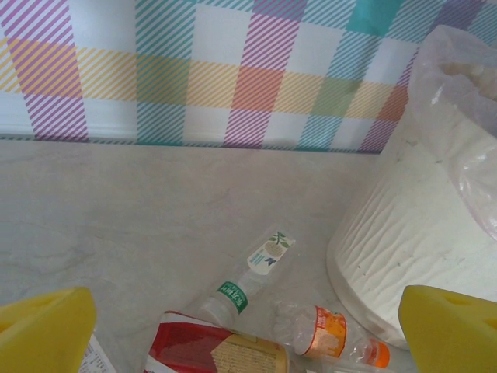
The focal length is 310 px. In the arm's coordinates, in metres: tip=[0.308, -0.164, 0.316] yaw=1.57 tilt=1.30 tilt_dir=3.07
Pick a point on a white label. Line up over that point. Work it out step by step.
White label: at (265, 258)
Going straight down, the gripper lands: below the picture
Gap right in the picture ≈ 0.085 m
Gap up in the picture ≈ 0.187 m
Picture right, in the arm's axes = (cos(yaw), sin(yaw)) = (cos(1.57), sin(1.57)) = (0.001, 1.000)
Picture up, in the arm's axes = (-sin(yaw), cos(yaw)) = (-1.000, 0.001)
Move = gap right × picture right + gap up × picture up = 0.085 × (0.001, 1.000) + 0.187 × (-1.000, 0.001) = (-0.187, 0.085) m
Goal = tip + move = (0.308, -0.164) + (-0.187, 0.085) = (0.121, -0.079) m
Length of the move = √((-0.187)² + 0.085²) = 0.205 m
Lined up before moving (within 0.02 m)? 0.205 ≥ 0.02, so no
